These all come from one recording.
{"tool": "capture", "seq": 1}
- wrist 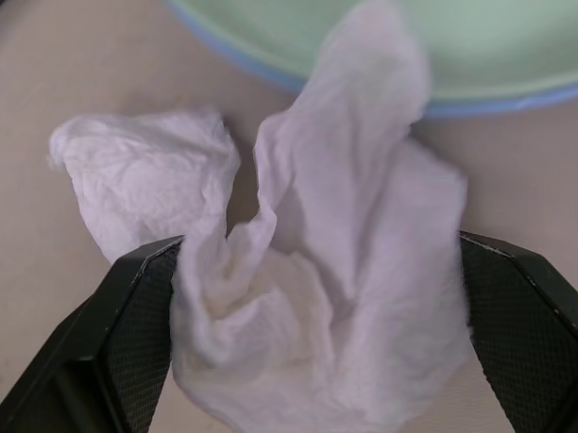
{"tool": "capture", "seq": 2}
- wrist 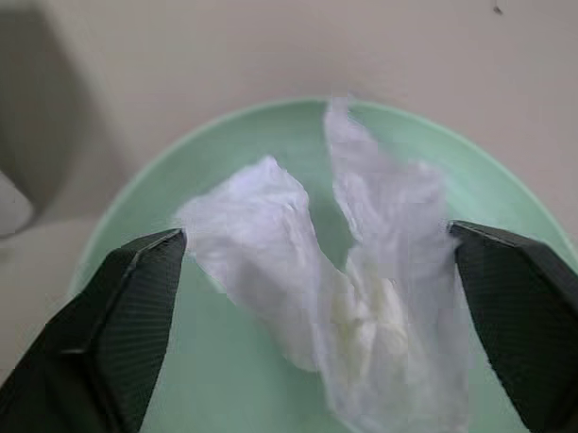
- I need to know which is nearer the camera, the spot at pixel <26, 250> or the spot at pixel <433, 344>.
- the spot at pixel <433, 344>
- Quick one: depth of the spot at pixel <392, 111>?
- 17.7cm
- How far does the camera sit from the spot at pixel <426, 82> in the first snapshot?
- 8.6cm
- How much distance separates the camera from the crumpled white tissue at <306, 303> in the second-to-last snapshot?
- 8.2cm
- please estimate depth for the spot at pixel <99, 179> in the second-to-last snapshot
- 9.9cm
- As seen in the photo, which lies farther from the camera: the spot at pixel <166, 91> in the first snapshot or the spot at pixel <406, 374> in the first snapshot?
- the spot at pixel <166, 91> in the first snapshot
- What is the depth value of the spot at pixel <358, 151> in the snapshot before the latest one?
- 8.5cm
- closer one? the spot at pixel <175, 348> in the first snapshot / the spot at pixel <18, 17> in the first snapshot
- the spot at pixel <175, 348> in the first snapshot
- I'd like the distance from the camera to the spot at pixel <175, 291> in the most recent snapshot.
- 9.1cm
